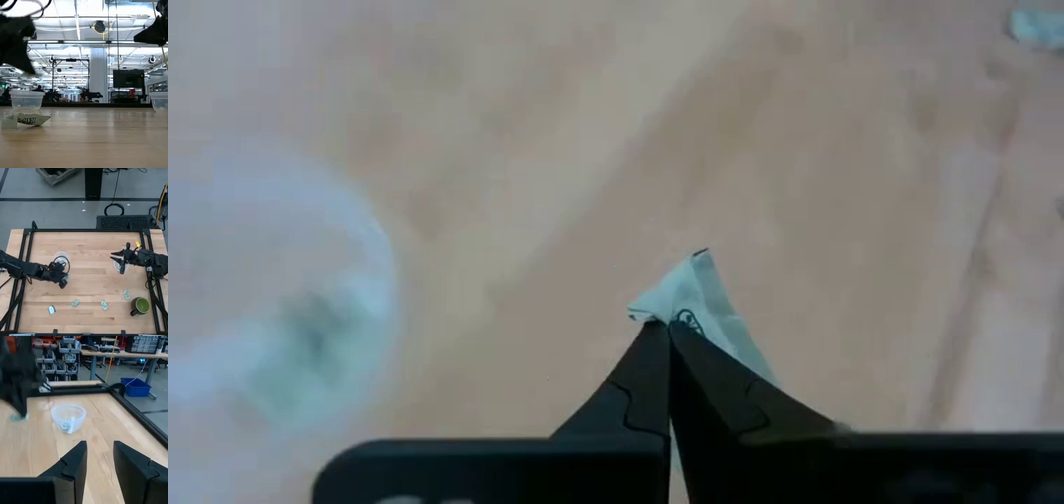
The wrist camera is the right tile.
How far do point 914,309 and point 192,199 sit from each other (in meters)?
0.339

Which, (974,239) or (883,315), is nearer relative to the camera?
(883,315)

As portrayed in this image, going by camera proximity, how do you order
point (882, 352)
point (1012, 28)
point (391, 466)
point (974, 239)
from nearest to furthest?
point (391, 466) < point (882, 352) < point (974, 239) < point (1012, 28)

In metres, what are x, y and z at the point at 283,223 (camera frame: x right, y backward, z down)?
(-0.147, -0.197, -0.015)

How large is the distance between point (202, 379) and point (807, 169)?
0.291 metres

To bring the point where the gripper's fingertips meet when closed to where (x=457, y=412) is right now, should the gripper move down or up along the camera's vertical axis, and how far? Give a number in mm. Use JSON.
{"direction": "down", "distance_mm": 42}

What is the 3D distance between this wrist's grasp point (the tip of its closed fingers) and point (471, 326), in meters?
0.110

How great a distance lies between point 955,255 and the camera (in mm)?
244

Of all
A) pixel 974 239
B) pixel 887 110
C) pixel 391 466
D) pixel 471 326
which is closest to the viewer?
pixel 391 466

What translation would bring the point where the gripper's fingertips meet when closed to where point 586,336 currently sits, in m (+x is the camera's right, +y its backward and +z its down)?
(-0.025, -0.088, 0.016)

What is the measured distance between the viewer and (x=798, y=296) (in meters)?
0.220

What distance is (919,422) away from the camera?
0.671 feet

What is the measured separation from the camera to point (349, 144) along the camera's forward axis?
217 millimetres

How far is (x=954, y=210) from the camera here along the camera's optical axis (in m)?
0.257

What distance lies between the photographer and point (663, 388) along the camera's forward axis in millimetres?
72

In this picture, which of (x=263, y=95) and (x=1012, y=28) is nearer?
(x=263, y=95)

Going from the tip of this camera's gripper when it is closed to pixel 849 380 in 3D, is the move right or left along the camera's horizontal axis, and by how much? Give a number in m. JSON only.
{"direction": "right", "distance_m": 0.095}

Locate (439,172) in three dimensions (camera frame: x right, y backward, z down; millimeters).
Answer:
(-87, -218, -40)

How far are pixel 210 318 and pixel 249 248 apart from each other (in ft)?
0.102

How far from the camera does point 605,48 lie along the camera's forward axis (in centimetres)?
26.7

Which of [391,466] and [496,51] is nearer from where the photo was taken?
[391,466]

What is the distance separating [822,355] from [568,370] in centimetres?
11.7

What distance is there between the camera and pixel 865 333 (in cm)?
21.8

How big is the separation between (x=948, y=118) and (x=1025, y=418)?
0.182 meters

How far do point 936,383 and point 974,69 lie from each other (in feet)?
0.766

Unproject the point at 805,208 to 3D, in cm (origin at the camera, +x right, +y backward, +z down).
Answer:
(9.9, -24.2, -2.6)

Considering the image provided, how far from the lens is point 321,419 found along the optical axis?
169 millimetres
